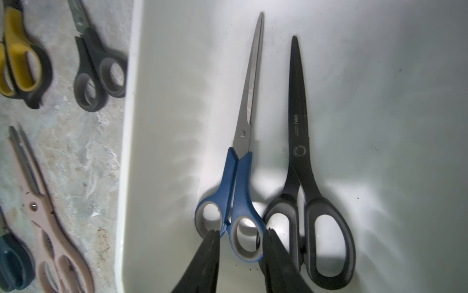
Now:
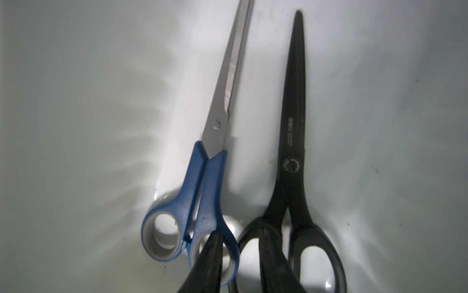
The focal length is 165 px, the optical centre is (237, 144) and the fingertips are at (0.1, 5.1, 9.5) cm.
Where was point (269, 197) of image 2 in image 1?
[284, 179]
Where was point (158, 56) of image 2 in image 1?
[196, 84]
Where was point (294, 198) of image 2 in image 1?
[304, 177]
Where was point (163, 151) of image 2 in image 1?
[204, 151]
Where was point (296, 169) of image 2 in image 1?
[304, 153]
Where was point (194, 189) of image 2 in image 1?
[230, 183]
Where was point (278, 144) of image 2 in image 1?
[288, 136]
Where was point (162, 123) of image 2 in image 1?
[202, 129]
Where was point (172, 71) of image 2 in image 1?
[206, 93]
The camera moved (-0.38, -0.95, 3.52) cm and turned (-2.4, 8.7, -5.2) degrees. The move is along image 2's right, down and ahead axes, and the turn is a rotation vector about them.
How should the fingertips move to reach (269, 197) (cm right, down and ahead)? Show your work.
In image 1: (284, 179)
Lens distortion: small
Corrected for the turn = (284, 179) rotated by (2.4, -8.7, 5.2) degrees = (255, 174)
Parallax in y = 174 - 197 = -23 px
Pixels from centre = 174 - 144 = 30 px
Depth = (focal length * move down - pixels from centre * move ahead) / parallax = (165 * (-0.95) - 30 * 3.52) / (-23) = (-156.75 - 105.6) / (-23) = -262.35 / (-23) = 11.4 cm
Right of the camera: about 2.2 cm
Down from the camera: about 3.4 cm
From the fingertips = (right, down, depth) - fingertips = (2.2, 3.4, 11.4) - (0.1, 5.1, 9.5) = (2.1, -1.7, 1.9) cm
Would closing now pinch that exact spot? no
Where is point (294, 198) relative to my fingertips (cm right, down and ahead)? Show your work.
In image 1: (304, 177)
Lens distortion: small
Corrected for the turn = (304, 177) rotated by (2.4, -8.7, 5.2) degrees = (273, 173)
Parallax in y = 173 - 198 = -25 px
Pixels from centre = 173 - 144 = 29 px
Depth = (focal length * move down - pixels from centre * move ahead) / parallax = (165 * (-0.95) - 29 * 3.52) / (-25) = (-156.75 - 102.08) / (-25) = -258.83 / (-25) = 10.4 cm
Right of the camera: about 3.6 cm
Down from the camera: about 3.2 cm
From the fingertips = (right, down, depth) - fingertips = (3.6, 3.2, 10.4) - (0.1, 5.1, 9.5) = (3.5, -1.9, 0.9) cm
Would closing now pinch that exact spot? no
